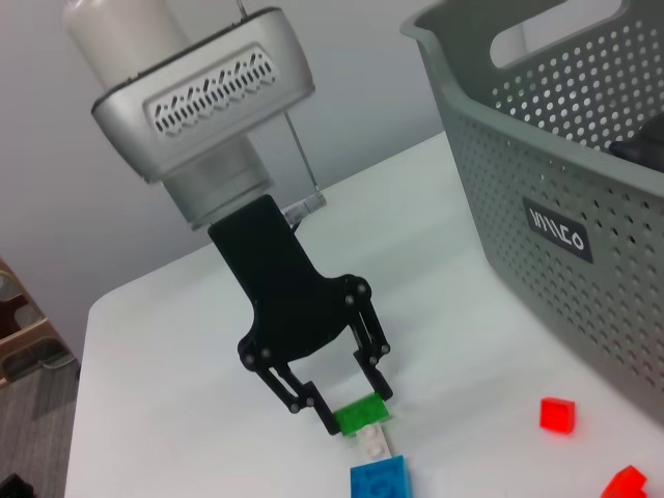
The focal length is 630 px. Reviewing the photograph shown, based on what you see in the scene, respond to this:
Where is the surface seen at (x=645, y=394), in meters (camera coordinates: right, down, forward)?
(0.153, 0.070, 0.316)

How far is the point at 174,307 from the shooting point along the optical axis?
0.625 m

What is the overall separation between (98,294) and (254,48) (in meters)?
0.624

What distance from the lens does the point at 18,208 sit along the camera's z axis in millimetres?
748

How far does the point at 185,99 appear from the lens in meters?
0.277

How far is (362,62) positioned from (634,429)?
1.743 feet

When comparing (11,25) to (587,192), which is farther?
(11,25)

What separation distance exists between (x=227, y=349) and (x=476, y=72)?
0.969ft

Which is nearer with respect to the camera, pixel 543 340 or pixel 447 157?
pixel 543 340

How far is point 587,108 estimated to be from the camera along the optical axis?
49.1 cm

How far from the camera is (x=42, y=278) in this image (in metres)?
0.797

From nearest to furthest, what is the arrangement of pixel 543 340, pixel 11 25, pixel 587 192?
pixel 587 192, pixel 543 340, pixel 11 25

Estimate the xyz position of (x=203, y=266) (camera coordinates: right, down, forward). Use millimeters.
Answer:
(-145, 14, 680)

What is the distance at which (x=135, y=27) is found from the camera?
29.6 centimetres

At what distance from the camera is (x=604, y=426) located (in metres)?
0.338

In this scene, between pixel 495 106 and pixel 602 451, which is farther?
pixel 495 106

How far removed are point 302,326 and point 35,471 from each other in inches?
66.07

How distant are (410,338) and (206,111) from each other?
0.790ft

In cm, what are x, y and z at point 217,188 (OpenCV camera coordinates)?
(-6.3, -3.4, 32.6)

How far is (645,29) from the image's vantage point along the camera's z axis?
47.5 centimetres

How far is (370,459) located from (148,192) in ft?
1.660

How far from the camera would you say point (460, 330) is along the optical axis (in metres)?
0.442

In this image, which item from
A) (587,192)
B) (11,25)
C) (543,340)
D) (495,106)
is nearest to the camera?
(587,192)
